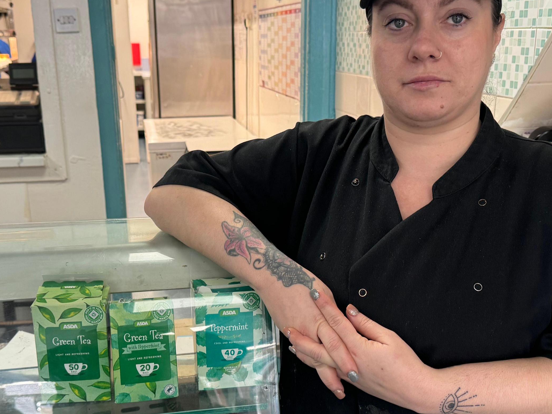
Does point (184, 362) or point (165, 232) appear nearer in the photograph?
point (184, 362)

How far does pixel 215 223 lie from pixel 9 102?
9.09 ft

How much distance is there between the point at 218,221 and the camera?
0.92 metres

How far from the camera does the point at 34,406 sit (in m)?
0.75

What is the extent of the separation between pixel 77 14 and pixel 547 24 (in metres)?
2.29

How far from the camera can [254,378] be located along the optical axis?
0.81m

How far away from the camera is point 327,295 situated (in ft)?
2.82

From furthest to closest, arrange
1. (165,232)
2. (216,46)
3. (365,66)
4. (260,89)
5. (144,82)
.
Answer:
1. (144,82)
2. (216,46)
3. (260,89)
4. (365,66)
5. (165,232)

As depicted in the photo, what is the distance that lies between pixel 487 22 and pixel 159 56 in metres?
4.80

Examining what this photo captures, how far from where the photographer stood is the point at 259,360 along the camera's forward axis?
82cm

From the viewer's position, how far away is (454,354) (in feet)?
2.92

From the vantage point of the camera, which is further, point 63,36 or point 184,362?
point 63,36

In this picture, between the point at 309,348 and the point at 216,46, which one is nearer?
the point at 309,348

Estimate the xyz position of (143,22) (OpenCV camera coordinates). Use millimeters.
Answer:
(-2212, -3085, 10672)

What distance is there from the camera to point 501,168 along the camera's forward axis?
37.8 inches

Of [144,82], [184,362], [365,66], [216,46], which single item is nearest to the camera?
[184,362]

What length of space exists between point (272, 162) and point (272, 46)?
3200mm

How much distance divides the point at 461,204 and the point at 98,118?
2.76m

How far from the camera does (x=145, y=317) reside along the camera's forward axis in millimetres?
775

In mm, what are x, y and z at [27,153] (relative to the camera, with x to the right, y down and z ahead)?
(-1323, -285, 3382)

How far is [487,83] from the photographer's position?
84.0 inches

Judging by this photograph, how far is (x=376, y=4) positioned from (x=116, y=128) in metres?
2.65

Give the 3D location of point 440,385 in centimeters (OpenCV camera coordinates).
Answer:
(21, 23, 82)
